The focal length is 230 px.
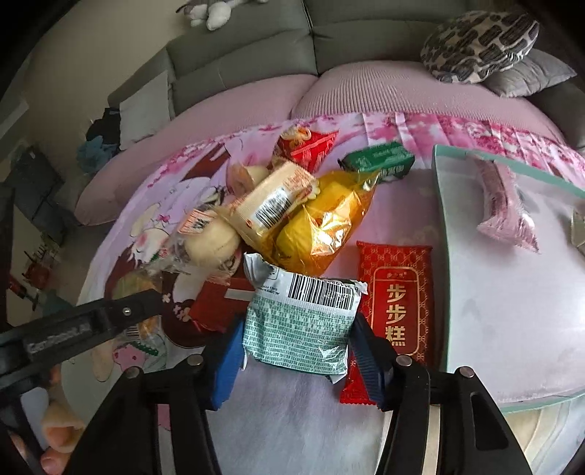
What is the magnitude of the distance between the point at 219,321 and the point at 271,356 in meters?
0.063

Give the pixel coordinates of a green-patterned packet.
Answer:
[302, 322]

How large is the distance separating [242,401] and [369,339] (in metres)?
0.106

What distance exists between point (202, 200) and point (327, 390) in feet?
0.834

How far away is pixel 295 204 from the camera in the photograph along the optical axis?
16.1 cm

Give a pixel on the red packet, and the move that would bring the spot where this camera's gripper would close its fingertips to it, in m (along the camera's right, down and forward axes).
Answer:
[397,296], offset (0.064, -0.011, 0.005)

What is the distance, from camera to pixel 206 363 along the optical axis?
0.074 meters

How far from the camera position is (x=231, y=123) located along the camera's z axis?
45.9cm

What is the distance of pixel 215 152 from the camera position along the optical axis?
341mm

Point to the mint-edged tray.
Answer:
(442, 234)

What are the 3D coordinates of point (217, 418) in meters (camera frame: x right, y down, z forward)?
(-0.059, 0.119, 0.128)

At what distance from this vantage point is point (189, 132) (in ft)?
1.750

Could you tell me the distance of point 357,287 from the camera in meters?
0.111

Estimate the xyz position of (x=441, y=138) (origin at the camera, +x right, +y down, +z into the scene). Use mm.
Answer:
(192, -158, 221)

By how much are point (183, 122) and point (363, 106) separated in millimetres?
656

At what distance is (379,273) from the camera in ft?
0.477

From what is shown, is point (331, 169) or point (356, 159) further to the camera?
point (331, 169)

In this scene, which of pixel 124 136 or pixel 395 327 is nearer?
pixel 395 327

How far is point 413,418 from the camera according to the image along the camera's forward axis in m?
0.045

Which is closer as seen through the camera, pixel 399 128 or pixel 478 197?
pixel 478 197
